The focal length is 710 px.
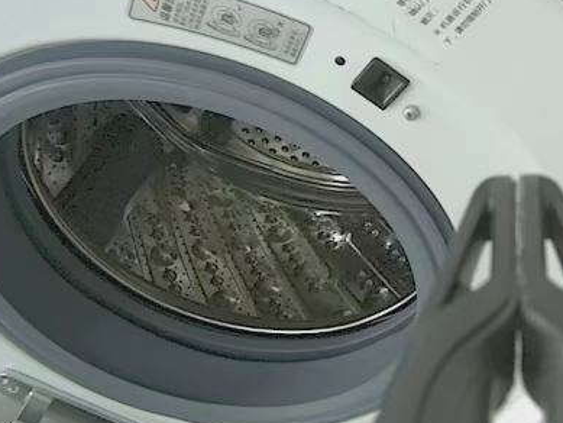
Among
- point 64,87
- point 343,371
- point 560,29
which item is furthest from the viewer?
point 343,371

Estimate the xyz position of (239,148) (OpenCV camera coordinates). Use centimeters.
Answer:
(-4.5, -7.2, 85.9)

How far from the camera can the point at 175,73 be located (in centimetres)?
38.3

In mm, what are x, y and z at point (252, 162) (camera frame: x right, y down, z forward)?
(-31, -56, 857)

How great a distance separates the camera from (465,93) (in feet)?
1.051

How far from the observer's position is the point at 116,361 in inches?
23.87

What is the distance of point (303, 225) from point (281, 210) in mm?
37

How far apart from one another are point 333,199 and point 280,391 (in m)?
0.295

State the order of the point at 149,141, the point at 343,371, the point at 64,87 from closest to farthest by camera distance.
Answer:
the point at 64,87 → the point at 343,371 → the point at 149,141

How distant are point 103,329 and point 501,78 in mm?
410

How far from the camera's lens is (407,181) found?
0.393 m

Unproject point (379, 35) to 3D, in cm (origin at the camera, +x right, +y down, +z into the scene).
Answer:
(4.4, -8.3, 33.5)

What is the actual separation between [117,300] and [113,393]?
74mm

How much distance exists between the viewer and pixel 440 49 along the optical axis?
12.19 inches

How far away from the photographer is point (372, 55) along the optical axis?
34.4cm

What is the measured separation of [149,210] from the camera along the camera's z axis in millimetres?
796

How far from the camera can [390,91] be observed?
35.5 centimetres

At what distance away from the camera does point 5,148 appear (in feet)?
1.747

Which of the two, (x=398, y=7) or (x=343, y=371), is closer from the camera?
(x=398, y=7)

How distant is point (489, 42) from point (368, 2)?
5.5 cm

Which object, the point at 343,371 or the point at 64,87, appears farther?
the point at 343,371

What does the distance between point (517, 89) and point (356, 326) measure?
13.82 inches
